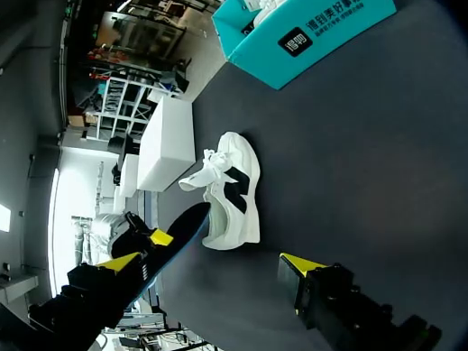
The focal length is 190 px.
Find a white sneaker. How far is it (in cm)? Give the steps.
Pixel: (228, 175)
Edges: (210, 151), (246, 241)
Size in pixels = √((246 − 210)² + (241 − 151)²) = 97 px
Real size ≈ 22.8 cm
Distance from the camera = focal length × real size / size in pixels = 190 × 22.8 / 97 = 44.7 cm
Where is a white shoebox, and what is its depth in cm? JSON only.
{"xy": [166, 148], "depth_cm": 64.6}
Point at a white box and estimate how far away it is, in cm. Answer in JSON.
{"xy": [128, 182], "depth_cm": 156.8}
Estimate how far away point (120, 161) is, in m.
3.899
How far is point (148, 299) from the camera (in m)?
1.212
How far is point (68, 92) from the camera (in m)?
3.235
